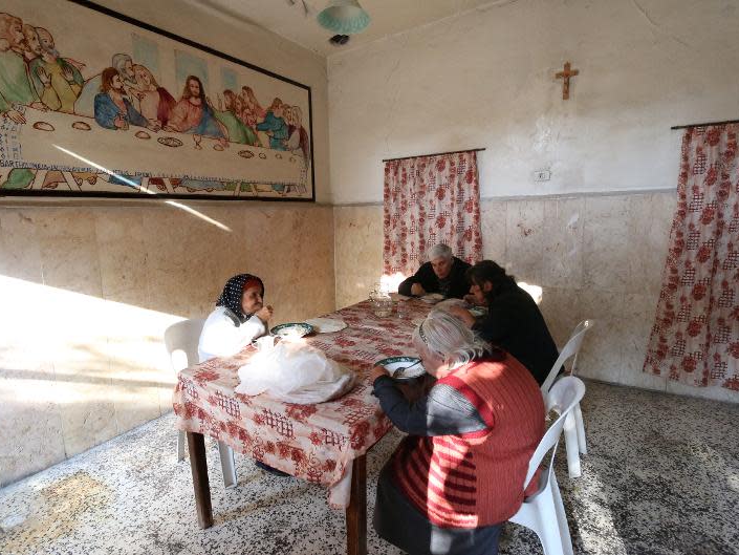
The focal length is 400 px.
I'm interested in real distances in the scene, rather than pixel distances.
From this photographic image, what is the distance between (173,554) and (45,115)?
242 centimetres

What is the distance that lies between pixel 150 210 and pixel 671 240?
3.78 m

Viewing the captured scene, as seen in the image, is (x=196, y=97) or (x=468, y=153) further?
(x=468, y=153)

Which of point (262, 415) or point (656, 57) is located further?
point (656, 57)

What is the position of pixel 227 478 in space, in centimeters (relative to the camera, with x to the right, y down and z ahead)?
(-75, 106, 208)

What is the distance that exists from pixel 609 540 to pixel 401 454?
106 centimetres

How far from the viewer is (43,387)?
7.59ft

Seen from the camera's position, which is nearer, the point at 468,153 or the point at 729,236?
the point at 729,236

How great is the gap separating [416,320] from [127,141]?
2261 millimetres

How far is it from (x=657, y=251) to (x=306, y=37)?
3626 millimetres

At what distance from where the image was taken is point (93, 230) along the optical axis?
8.16ft

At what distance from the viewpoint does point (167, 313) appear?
295 centimetres

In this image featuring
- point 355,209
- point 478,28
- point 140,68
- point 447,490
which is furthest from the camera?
point 355,209

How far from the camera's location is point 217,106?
3208 millimetres

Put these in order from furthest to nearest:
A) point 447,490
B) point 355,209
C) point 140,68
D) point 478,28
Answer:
point 355,209 → point 478,28 → point 140,68 → point 447,490

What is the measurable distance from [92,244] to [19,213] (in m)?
0.40

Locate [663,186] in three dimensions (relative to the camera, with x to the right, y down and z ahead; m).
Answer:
(2.16, -0.67, 3.00)

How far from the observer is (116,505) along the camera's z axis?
6.48 feet

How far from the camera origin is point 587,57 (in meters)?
3.15

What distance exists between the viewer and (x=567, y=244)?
3.36 meters

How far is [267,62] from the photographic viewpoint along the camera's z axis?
370 centimetres

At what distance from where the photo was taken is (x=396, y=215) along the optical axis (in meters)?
4.12

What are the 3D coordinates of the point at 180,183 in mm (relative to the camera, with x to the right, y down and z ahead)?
(-1438, -717, 2991)
